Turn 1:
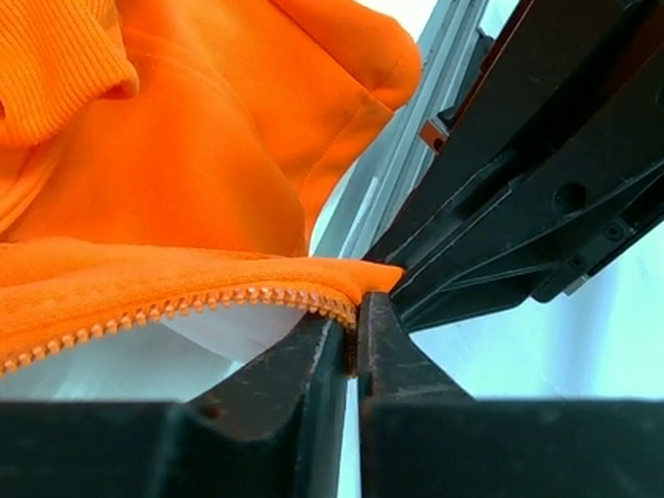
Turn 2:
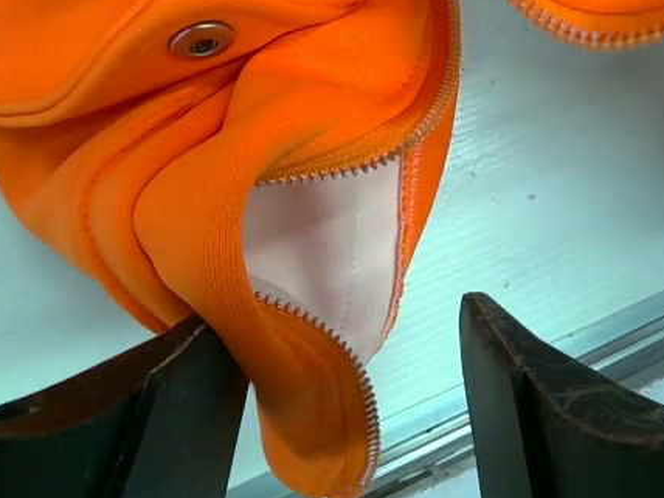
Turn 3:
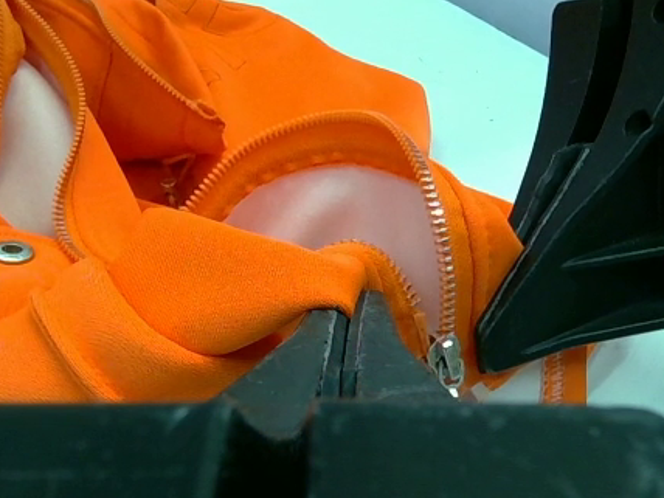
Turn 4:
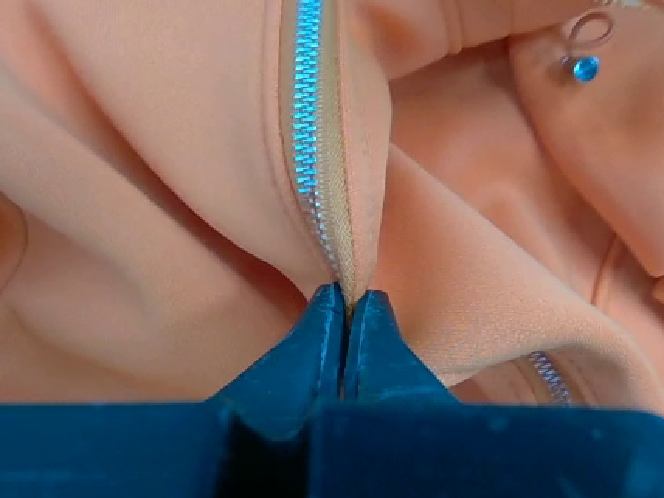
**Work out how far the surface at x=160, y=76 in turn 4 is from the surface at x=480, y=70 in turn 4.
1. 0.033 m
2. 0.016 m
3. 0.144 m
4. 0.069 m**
3

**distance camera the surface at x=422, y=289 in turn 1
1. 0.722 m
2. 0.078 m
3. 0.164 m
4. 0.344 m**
3

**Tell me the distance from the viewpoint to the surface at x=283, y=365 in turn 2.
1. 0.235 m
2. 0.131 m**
2

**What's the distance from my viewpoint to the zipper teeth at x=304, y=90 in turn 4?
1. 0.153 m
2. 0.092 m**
1

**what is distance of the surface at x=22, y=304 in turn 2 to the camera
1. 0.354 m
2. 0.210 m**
2

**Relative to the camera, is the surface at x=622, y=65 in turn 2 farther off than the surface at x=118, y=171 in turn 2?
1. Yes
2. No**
1

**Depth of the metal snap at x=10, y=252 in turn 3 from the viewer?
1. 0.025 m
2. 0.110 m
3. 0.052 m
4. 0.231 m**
4

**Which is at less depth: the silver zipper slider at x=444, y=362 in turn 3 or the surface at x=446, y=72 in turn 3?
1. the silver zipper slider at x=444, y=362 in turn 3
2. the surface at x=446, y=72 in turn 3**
1

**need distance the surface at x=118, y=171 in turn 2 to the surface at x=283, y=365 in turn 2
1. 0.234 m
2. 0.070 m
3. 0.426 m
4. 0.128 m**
2

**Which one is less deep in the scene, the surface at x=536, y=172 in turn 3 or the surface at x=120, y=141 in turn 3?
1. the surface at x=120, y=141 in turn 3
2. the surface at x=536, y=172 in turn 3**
2

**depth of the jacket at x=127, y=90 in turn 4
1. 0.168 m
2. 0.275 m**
1

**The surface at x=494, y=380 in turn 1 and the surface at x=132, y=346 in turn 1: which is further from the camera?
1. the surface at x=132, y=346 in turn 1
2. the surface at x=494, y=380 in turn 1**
2

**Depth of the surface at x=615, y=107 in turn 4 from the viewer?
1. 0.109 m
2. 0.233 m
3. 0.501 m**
2

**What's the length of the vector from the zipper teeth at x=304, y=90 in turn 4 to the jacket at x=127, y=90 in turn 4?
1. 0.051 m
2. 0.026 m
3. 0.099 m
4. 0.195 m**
1

